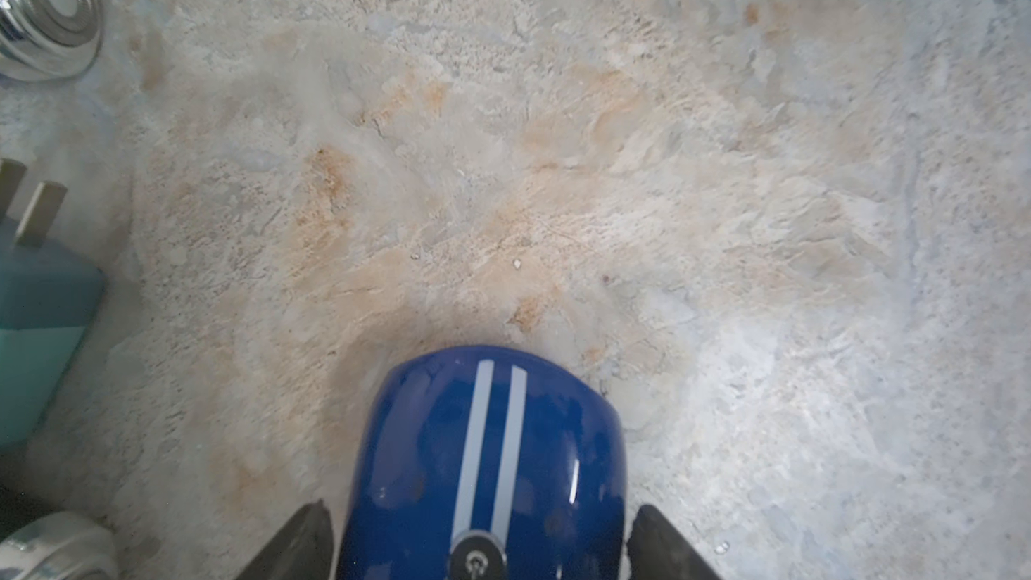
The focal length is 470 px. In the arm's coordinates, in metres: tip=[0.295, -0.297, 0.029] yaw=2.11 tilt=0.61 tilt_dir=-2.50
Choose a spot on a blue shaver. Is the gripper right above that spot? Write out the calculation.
Blue shaver: pixel (482, 440)
Going straight down, the gripper lands at: (479, 522)
Error right in the picture ≈ 0.001 m
Error up in the picture ≈ 0.018 m
Picture right, in the arm's axes = (cos(yaw), sin(yaw)) = (cos(2.11), sin(2.11)) = (-0.513, 0.858)
Picture up, in the arm's axes = (-sin(yaw), cos(yaw)) = (-0.858, -0.513)
Move = error right · picture right + error up · picture up = 0.001 · (-0.513, 0.858) + 0.018 · (-0.858, -0.513) = (-0.016, -0.008) m
Goal = tip + move = (0.295, -0.297) + (-0.016, -0.008) = (0.279, -0.305) m
Distance to move = √((-0.016)² + (-0.008)²) = 0.018 m
Lined up (within 0.02 m)? 0.018 < 0.02, so yes
